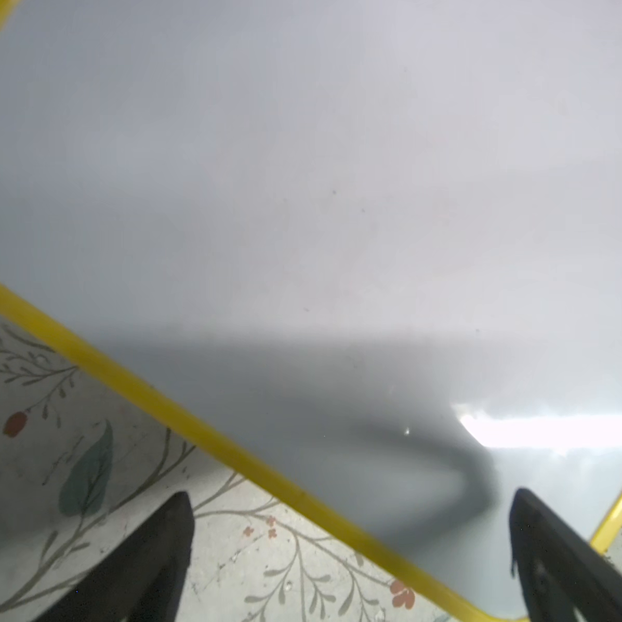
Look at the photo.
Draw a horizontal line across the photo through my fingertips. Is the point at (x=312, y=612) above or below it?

below

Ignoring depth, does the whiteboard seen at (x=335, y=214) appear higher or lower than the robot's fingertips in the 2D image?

higher

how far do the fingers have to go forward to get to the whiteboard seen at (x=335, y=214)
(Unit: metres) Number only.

0.031

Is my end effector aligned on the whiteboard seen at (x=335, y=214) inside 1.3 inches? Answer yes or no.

no

